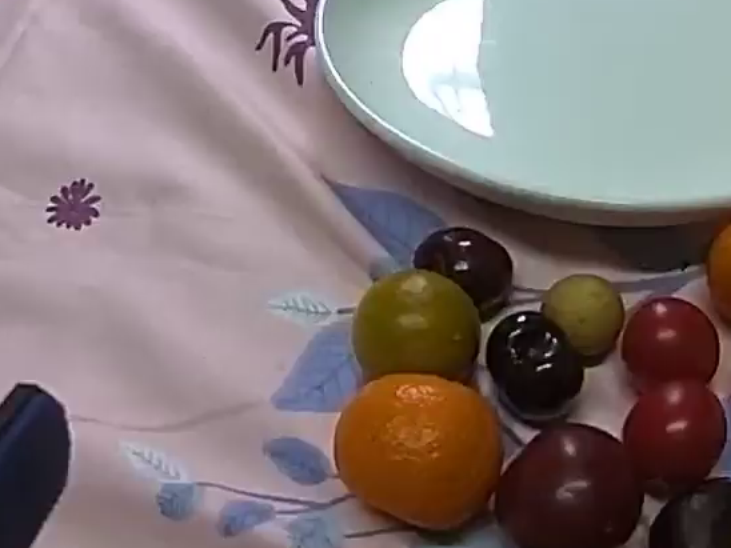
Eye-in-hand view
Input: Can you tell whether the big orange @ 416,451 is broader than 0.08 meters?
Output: No
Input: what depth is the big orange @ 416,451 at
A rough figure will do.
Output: Around 8 inches.
